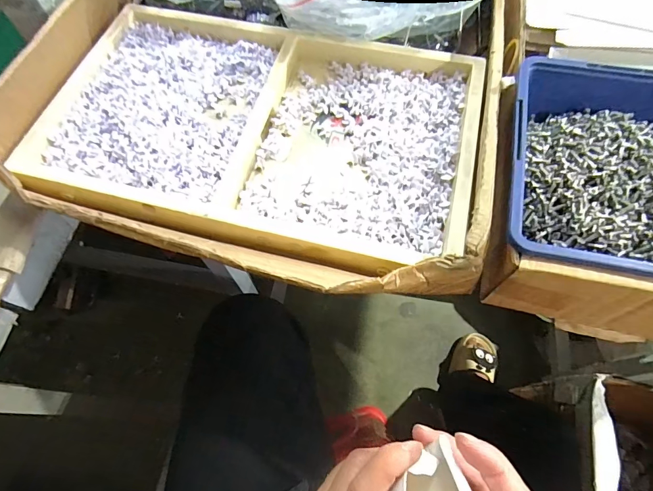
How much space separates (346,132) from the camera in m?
0.298

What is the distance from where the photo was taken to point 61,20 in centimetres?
28.4

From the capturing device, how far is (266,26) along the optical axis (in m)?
0.322

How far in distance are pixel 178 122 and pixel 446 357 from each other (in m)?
0.871

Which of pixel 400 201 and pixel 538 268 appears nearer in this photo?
pixel 538 268

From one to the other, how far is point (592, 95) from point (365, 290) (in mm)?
204

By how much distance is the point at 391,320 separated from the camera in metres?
1.002

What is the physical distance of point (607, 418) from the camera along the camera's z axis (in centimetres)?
54.9

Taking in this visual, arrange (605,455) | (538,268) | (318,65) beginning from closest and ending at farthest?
(538,268)
(318,65)
(605,455)

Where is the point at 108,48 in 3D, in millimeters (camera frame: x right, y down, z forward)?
(-189, -171, 322)

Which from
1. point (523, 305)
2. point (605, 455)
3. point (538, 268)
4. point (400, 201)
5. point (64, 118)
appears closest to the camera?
point (538, 268)

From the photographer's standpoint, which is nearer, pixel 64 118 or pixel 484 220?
pixel 484 220

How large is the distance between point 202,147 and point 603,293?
0.277m

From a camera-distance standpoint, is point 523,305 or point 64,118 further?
point 64,118

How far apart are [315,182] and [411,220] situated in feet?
0.249

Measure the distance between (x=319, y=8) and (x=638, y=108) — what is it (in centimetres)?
23.2

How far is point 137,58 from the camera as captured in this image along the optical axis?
0.309m

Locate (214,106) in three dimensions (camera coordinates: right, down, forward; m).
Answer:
(-0.093, -0.115, 0.308)

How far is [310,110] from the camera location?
307 mm

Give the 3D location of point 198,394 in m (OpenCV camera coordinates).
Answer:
(-0.148, 0.173, 0.418)

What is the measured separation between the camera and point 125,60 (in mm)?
314

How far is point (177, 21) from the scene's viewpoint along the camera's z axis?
1.112 ft

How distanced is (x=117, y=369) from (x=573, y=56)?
111.4 cm
